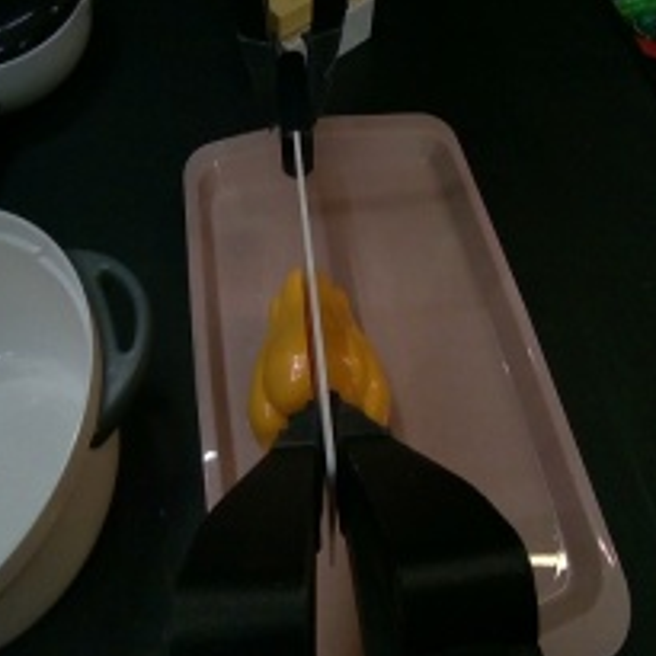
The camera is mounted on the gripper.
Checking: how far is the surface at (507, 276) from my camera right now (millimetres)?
About 249 mm.
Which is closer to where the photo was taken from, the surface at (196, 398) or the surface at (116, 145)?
The surface at (196, 398) is closer.
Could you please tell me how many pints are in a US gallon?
There are eight pints in a US gallon.
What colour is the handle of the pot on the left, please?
Dark grey
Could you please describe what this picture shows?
A black gripper reaches over a shallow tray holding a shiny toy-like item, with a thin blade-like strip above it and part of a pot to the left, all on a dark surface.
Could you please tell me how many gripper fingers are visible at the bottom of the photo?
There are two gripper fingers visible.
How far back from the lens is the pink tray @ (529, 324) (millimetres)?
238 mm from the camera.
